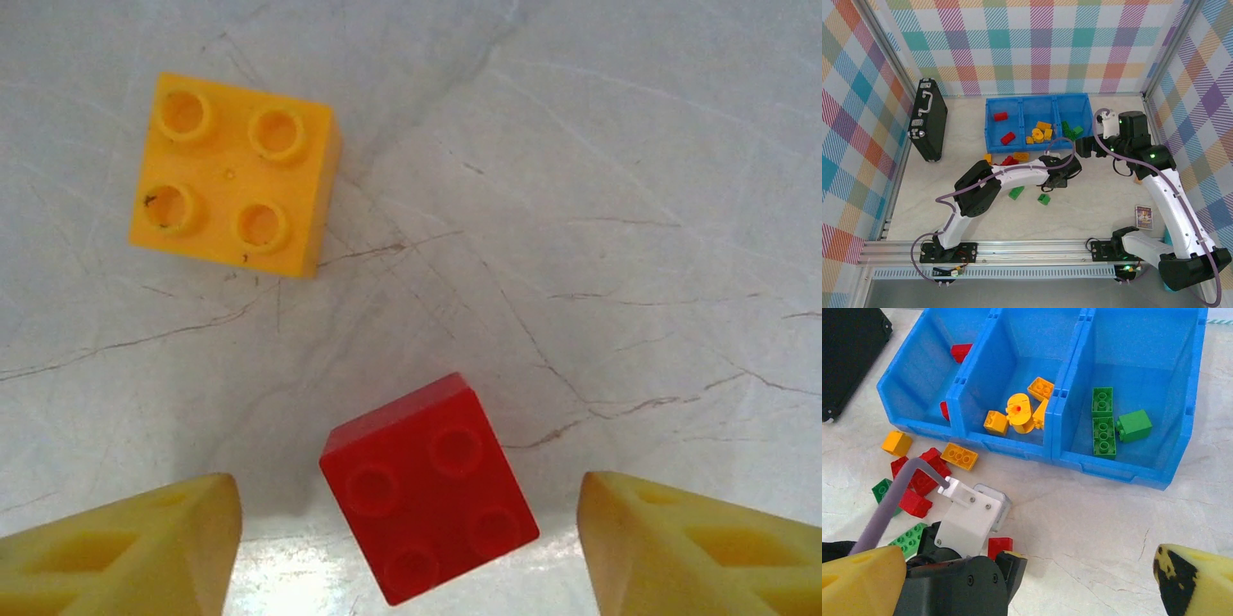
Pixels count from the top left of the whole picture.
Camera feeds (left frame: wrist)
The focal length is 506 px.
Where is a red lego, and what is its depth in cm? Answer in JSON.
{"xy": [427, 488], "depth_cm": 9.1}
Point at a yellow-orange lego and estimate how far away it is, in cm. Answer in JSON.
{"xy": [236, 174], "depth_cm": 8.9}
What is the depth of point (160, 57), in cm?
10.6
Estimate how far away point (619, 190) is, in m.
0.11
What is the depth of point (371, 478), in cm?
9.1
